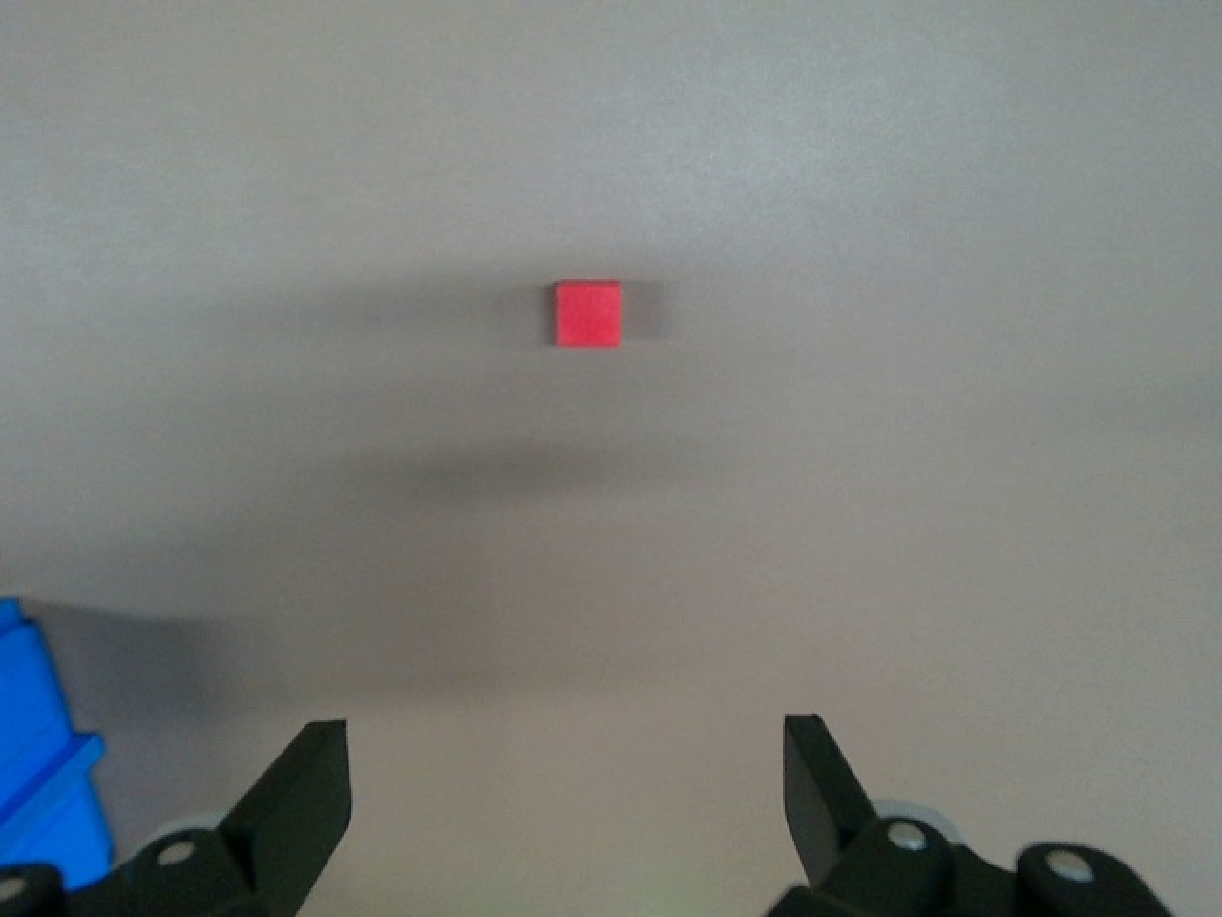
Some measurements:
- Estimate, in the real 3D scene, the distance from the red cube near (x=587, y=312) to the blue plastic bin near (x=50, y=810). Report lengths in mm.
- Approximately 507 millimetres.
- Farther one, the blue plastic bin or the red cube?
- Probably the blue plastic bin.
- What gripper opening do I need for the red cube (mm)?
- 36 millimetres
